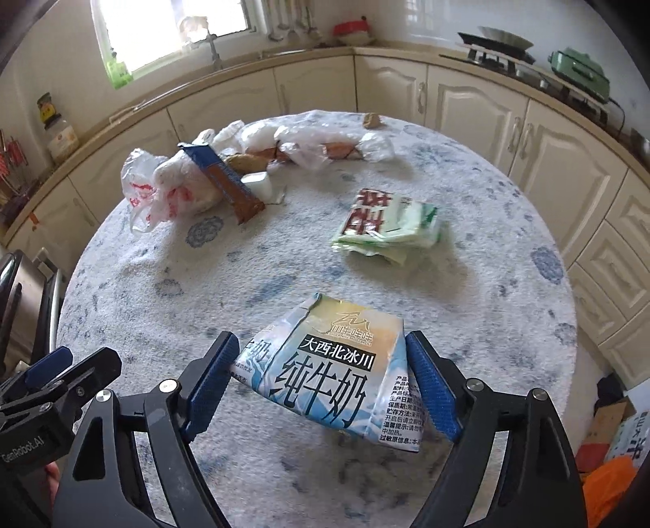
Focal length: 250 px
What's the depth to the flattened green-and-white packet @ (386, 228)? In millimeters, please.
Around 157 millimeters.
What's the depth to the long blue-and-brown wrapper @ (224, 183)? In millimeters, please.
Around 194 millimeters.
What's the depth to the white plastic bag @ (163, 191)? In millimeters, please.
Around 181 millimeters.
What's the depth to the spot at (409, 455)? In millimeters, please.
Around 91 millimeters.
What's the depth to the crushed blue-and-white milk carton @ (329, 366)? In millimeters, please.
Around 89 millimeters.
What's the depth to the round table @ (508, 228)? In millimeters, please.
Around 170 millimeters.
